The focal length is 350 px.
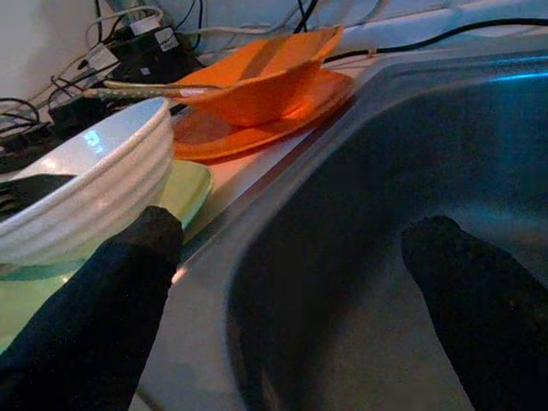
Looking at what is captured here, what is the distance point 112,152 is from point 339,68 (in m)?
0.352

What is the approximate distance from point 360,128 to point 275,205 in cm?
12.2

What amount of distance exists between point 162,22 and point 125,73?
0.119m

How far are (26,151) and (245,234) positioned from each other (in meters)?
0.503

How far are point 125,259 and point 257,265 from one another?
0.166 meters

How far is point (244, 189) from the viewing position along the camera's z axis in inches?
11.27

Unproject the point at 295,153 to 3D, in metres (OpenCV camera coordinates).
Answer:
(0.020, -0.041, 0.307)

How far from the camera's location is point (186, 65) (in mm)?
667

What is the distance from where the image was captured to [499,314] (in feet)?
0.212

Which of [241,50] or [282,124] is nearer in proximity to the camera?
[282,124]

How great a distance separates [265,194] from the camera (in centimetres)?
27.1

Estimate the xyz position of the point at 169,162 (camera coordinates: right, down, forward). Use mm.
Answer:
(-69, -25, 230)

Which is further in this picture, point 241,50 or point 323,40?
point 241,50

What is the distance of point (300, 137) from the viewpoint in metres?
0.328

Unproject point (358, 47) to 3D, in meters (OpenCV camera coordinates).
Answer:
(0.115, -0.203, 0.460)

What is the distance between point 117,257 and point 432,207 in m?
0.368

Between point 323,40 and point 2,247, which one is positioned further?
point 323,40

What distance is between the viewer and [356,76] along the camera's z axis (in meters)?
0.406

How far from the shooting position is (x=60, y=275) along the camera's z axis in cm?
23.6

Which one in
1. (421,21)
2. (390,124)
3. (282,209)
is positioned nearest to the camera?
(282,209)

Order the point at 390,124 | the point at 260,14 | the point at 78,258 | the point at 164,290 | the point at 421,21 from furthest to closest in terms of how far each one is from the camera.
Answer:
the point at 260,14
the point at 421,21
the point at 390,124
the point at 78,258
the point at 164,290

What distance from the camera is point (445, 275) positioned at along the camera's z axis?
80mm

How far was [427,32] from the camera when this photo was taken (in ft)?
1.326
